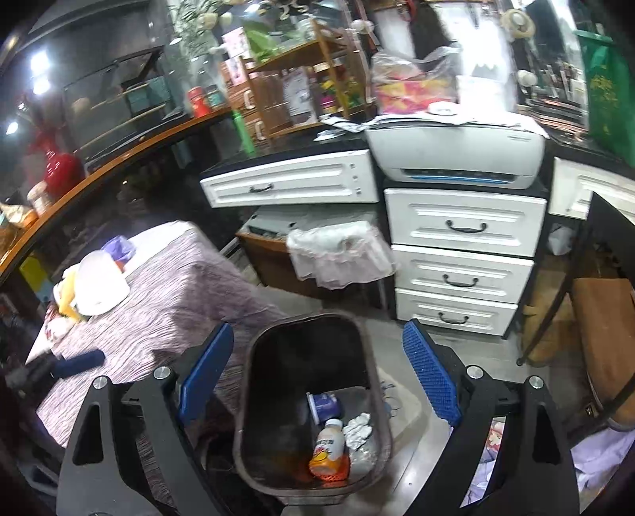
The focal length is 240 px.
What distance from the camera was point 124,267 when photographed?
0.440 metres

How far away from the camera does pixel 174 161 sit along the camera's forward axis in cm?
153.9

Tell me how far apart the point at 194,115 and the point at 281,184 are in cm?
70.2

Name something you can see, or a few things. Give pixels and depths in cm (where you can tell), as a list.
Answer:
- small bottle (328,447): 40.1 cm
- white bowl (101,284)
- blue-and-white cup (324,405): 49.2 cm
- dark trash bin (254,397): 34.6 cm

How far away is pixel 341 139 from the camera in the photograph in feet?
1.952

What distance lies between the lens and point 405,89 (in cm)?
45.8

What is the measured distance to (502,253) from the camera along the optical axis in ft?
1.702

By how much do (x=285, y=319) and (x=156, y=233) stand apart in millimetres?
425

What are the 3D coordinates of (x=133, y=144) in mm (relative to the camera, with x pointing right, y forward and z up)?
(-788, 741, 480)

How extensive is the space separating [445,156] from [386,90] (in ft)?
0.778

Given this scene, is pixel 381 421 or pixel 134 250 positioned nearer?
pixel 381 421

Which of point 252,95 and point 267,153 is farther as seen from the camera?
point 252,95

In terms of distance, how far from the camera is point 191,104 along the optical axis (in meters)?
0.912

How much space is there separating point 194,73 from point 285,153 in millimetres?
1088

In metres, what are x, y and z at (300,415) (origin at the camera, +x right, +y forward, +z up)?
(-0.042, 0.498, -0.381)

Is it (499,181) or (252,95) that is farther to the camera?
(252,95)

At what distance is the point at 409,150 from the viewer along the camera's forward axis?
469 mm

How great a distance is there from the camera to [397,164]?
1.701ft
